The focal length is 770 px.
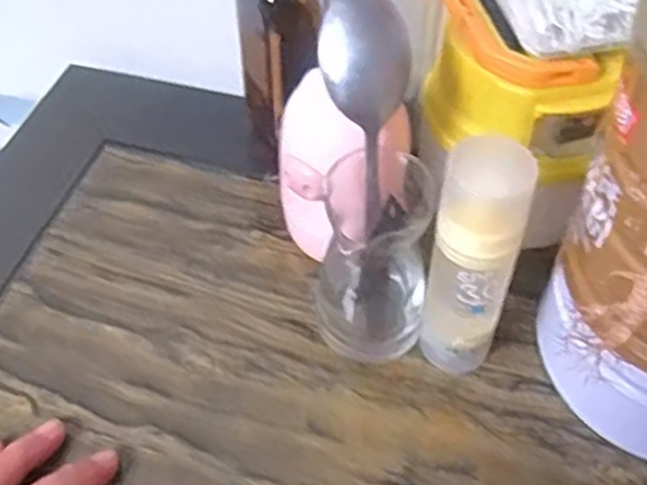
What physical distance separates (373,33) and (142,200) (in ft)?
0.630

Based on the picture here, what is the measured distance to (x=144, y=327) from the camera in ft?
1.309

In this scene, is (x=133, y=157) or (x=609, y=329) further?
(x=133, y=157)

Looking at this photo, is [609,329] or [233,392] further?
[233,392]

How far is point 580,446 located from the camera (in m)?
0.363

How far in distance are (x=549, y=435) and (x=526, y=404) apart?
0.017 m

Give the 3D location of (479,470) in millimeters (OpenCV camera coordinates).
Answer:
(70, 102, 357)

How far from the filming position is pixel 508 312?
0.403m

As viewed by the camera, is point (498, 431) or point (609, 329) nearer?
point (609, 329)

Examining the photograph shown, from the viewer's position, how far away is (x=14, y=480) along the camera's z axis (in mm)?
328

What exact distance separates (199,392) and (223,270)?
0.073m

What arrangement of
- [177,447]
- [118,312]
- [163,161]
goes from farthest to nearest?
[163,161] > [118,312] > [177,447]

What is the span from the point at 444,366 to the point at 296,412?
78 mm

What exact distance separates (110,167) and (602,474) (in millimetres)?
315

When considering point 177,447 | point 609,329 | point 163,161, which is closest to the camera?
point 609,329

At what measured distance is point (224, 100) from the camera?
0.509 meters

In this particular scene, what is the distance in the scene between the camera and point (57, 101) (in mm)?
505

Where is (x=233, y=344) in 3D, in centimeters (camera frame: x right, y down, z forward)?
(-4.6, 5.2, 39.7)

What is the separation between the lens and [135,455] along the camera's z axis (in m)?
0.357

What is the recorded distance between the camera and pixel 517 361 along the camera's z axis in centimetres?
39.0

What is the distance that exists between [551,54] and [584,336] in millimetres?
122

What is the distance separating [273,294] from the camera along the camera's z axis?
0.417 meters

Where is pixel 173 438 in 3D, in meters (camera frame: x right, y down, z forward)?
(-0.070, 0.092, 0.365)
